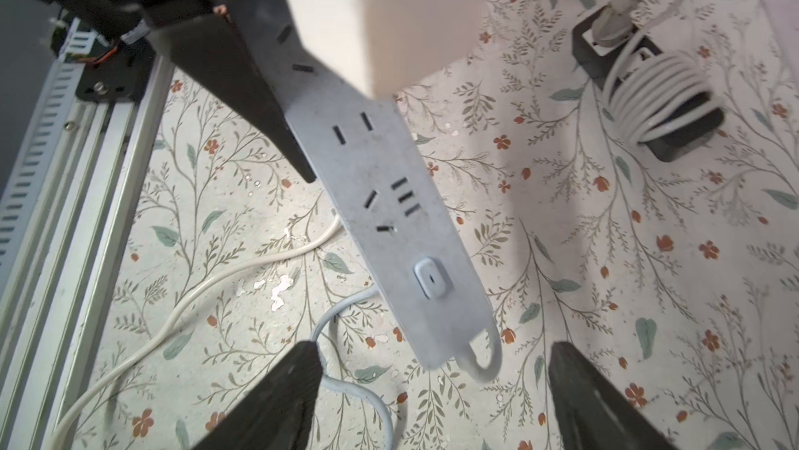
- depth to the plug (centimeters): 29.6
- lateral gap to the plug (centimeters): right 17.0
